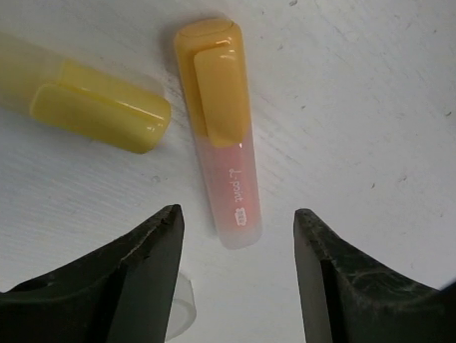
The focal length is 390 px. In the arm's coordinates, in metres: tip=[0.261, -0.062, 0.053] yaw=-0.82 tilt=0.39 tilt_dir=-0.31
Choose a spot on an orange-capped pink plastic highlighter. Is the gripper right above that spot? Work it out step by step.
Orange-capped pink plastic highlighter: at (222, 127)
Going straight down, the gripper lands at: (218, 173)
Gap right in the image ≈ 0.002 m
Gap up in the image ≈ 0.026 m
Image right, in the arm's axes = (cos(yaw), sin(yaw)) = (cos(-0.82), sin(-0.82)) = (0.682, -0.731)
Image up, in the arm's axes = (-sin(yaw), cos(yaw)) = (0.731, 0.682)
Move = gap right · image right + gap up · image up = 0.002 · (0.682, -0.731) + 0.026 · (0.731, 0.682) = (0.020, 0.016) m
New position = tip + move = (0.261, -0.062) + (0.020, 0.016) = (0.281, -0.046) m
Distance to move = √(0.020² + 0.016²) = 0.026 m
Lined up (within 0.02 m)? 0.026 ≥ 0.02, so no
